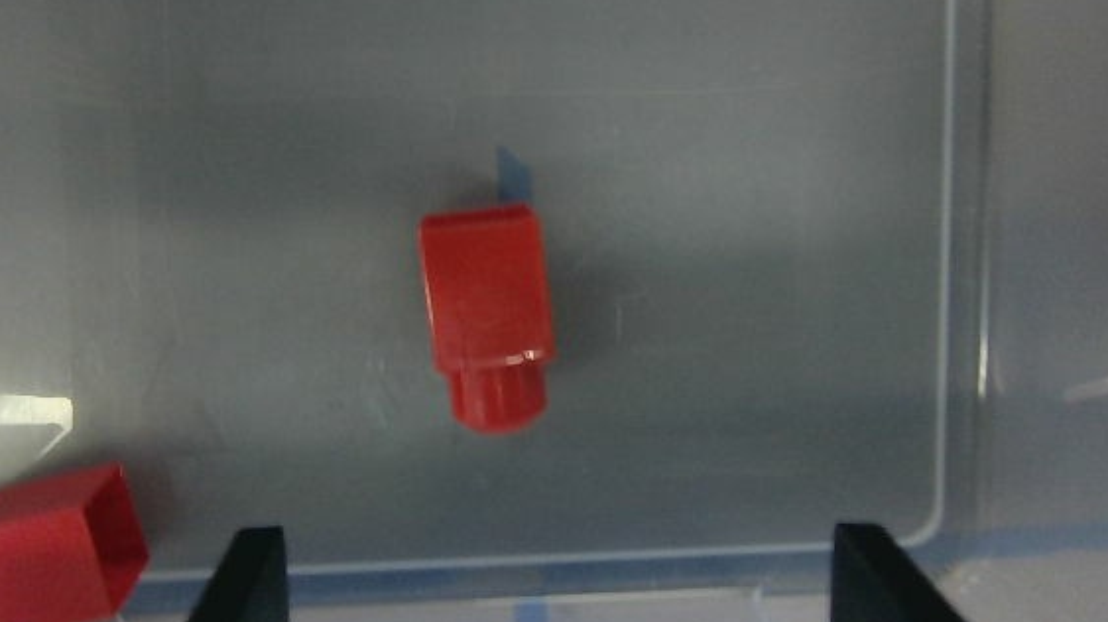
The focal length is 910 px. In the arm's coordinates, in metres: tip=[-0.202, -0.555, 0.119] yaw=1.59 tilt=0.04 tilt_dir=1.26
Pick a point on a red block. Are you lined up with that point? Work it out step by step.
Red block: at (491, 315)
Going straight down, the gripper lands at: (529, 394)
Error right in the image: about -0.010 m
Error up in the image: about 0.022 m
Image right, in the arm's axes = (cos(yaw), sin(yaw)) = (cos(1.59), sin(1.59)) = (-0.019, 1.000)
Image up, in the arm's axes = (-sin(yaw), cos(yaw)) = (-1.000, -0.019)
Move = error right * image right + error up * image up = -0.010 * (-0.019, 1.000) + 0.022 * (-1.000, -0.019) = (-0.022, -0.010) m
Target = tip + move = (-0.202, -0.555) + (-0.022, -0.010) = (-0.224, -0.565) m
Length of the move = sqrt((-0.022)^2 + (-0.010)^2) = 0.024 m
Lined up (within 0.02 m)? 0.024 >= 0.02, so no
